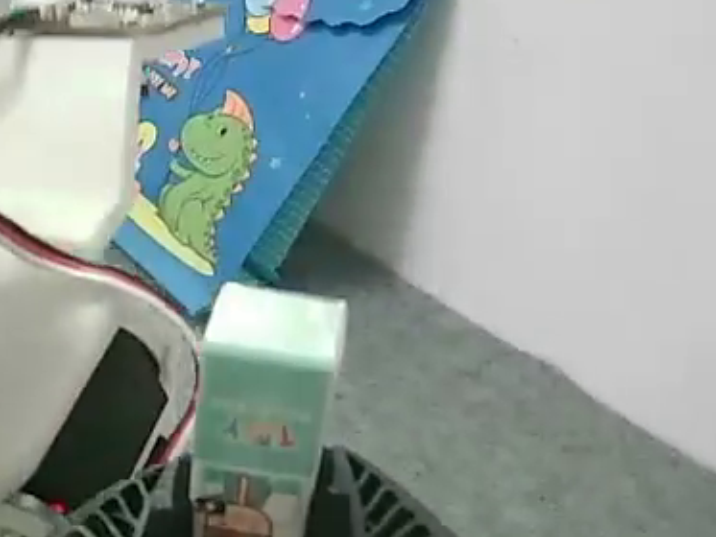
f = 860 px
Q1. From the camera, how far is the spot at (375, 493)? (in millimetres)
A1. 118 millimetres.

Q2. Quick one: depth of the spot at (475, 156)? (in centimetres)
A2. 54.4 centimetres.

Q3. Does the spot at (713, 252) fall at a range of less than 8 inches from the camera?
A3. No.

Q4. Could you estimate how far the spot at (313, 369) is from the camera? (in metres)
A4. 0.107 metres.

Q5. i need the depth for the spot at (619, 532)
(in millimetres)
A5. 437 millimetres.

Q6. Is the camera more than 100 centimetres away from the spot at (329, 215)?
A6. No.

